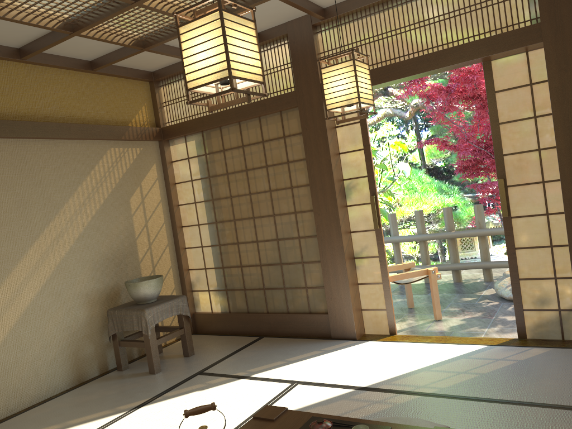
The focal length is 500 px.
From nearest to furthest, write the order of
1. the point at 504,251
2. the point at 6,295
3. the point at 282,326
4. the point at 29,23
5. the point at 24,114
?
the point at 29,23 → the point at 6,295 → the point at 24,114 → the point at 282,326 → the point at 504,251

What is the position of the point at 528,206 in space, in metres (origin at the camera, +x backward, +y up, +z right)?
(-3.87, 0.06, 1.89)

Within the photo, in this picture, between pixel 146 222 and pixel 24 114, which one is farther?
pixel 146 222

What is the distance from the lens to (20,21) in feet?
11.5

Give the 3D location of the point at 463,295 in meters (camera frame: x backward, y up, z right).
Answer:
(-5.99, -0.98, 2.15)

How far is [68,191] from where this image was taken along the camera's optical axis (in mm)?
4597

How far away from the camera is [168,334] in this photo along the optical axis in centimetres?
460

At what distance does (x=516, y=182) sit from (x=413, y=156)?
21.0 ft

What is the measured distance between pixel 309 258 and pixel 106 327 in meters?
2.07

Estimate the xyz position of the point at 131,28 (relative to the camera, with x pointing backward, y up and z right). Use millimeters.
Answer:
(-4094, 1535, -1277)

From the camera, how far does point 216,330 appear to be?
552 centimetres

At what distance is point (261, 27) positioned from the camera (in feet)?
15.2

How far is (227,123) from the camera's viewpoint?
507cm

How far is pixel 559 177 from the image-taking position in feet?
12.3

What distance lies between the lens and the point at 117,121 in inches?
203

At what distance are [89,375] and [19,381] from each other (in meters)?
0.66

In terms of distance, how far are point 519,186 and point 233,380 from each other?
2734 millimetres

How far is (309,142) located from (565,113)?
6.79 ft

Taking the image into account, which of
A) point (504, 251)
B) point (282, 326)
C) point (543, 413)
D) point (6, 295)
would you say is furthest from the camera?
point (504, 251)

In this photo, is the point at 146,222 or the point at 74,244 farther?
the point at 146,222

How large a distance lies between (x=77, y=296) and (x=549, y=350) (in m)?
3.97

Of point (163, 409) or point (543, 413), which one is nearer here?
point (543, 413)

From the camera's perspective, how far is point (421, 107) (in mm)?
10063
